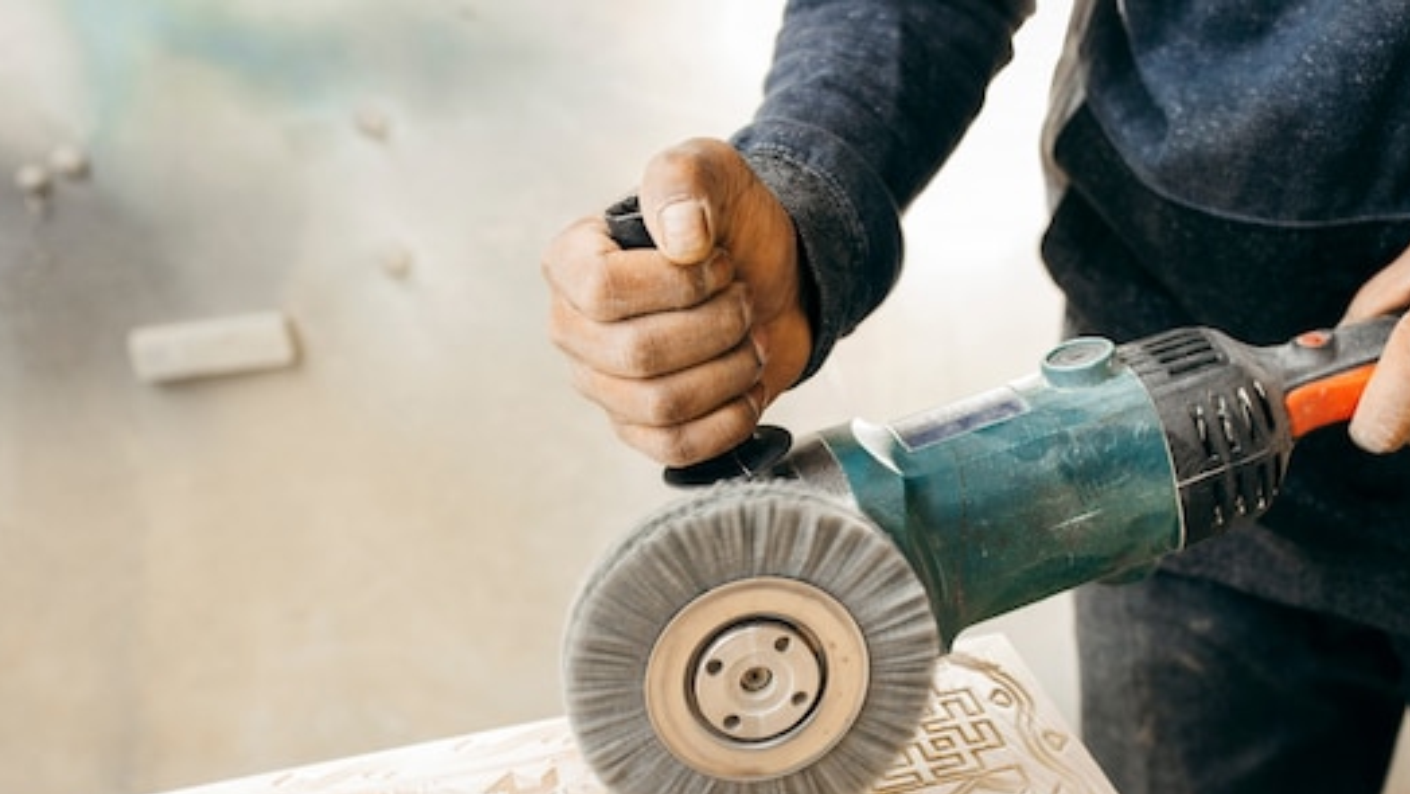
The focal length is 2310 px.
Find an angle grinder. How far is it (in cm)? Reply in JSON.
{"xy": [910, 561], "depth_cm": 79.2}
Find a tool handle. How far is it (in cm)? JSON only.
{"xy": [757, 440], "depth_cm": 80.6}
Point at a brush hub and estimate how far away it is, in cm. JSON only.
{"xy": [757, 679], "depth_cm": 79.2}
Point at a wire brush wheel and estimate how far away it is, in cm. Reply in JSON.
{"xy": [749, 660], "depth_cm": 78.5}
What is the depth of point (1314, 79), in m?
0.840
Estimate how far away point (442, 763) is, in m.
0.904
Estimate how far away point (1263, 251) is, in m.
0.890
